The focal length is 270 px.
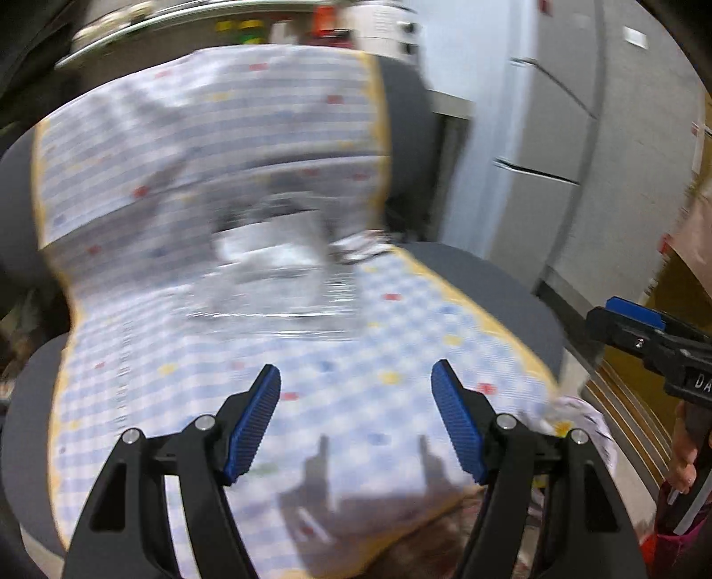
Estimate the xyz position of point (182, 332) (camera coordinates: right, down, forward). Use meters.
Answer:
(-0.202, 0.037, 0.273)

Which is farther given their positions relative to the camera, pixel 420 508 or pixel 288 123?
pixel 288 123

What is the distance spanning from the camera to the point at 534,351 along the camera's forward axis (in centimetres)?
28.2

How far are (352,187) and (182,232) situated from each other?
0.882 ft

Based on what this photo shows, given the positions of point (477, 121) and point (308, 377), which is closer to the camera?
point (308, 377)

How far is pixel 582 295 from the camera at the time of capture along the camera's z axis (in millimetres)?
854

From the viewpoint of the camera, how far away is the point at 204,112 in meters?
0.26

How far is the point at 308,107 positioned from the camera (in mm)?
320

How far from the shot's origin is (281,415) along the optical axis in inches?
8.21

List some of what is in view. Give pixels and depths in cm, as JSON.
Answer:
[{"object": "white crumpled wrapper", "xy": [266, 245], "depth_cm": 35.5}, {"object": "grey cabinet", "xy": [555, 146], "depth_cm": 49.9}, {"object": "grey office chair", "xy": [503, 285], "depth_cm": 38.4}, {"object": "blue checked cloth", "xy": [339, 370], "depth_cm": 25.7}]

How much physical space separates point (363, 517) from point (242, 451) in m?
0.15

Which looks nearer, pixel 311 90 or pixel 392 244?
pixel 311 90

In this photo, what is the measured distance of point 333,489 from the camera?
0.17m

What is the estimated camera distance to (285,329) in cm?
29.4

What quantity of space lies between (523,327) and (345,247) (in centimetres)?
29.9

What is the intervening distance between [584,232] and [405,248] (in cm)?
89.4

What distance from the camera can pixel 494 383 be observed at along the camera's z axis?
0.25 metres

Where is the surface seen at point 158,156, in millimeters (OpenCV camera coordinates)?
(-259, -189, 252)
